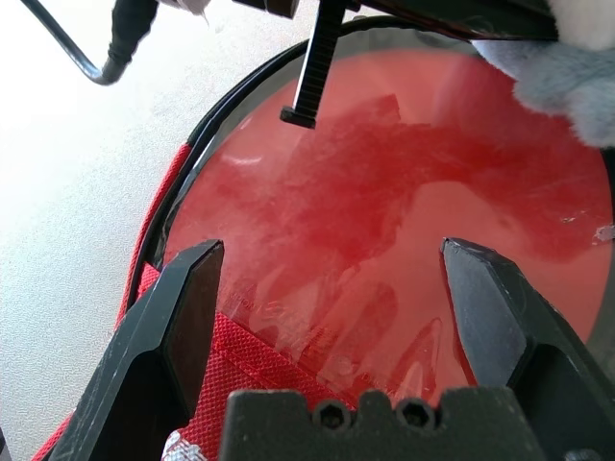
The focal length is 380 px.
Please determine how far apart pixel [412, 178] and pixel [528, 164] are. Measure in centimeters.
The actual distance between pixel [412, 178] and pixel [528, 164] is close to 4.4 cm.
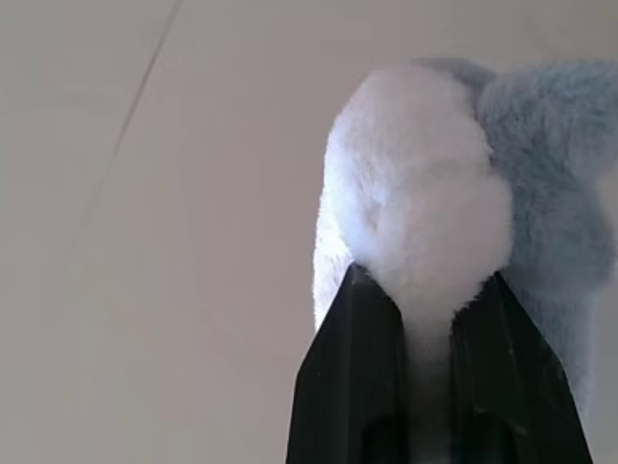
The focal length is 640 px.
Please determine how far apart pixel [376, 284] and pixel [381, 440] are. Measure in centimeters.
The actual distance between pixel [376, 284] and pixel [381, 440] is close to 3.4 cm.
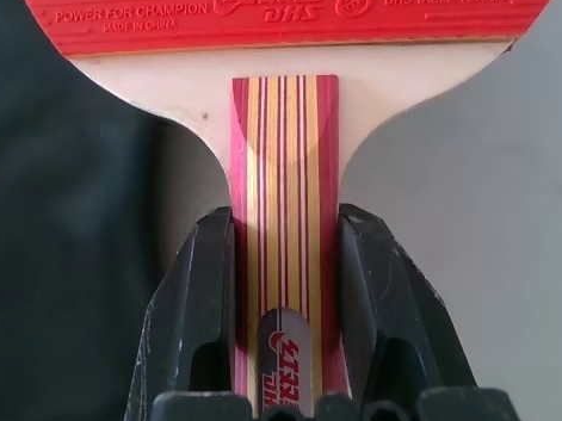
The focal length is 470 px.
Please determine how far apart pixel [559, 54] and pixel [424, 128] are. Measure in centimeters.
The actual distance between pixel [559, 54] and pixel [424, 128] is close to 5.4 cm.
